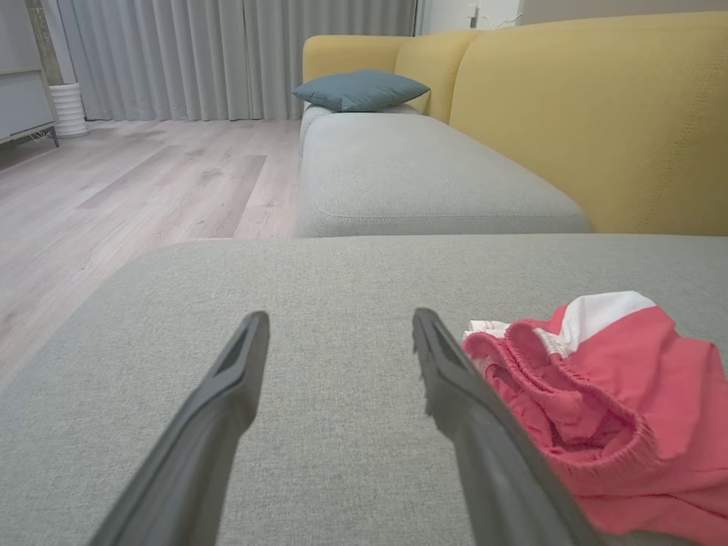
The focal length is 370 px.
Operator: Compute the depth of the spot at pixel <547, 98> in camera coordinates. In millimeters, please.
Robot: 948 millimeters or so.
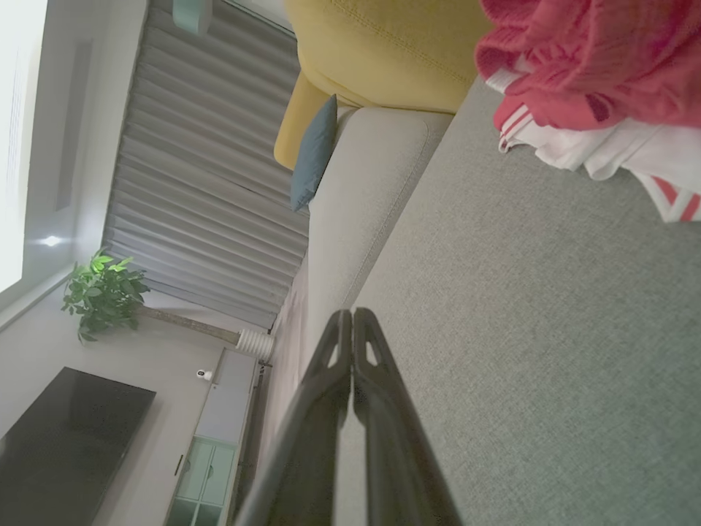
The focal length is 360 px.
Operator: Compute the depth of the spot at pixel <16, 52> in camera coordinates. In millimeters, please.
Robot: 2356 millimeters or so.
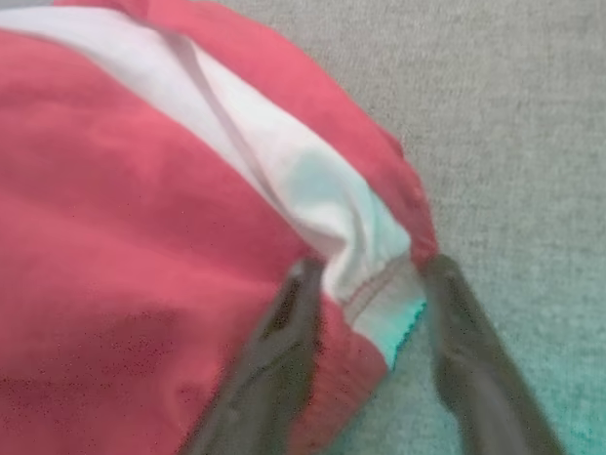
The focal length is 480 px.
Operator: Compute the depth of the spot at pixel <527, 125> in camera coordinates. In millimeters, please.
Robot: 118 millimeters or so.
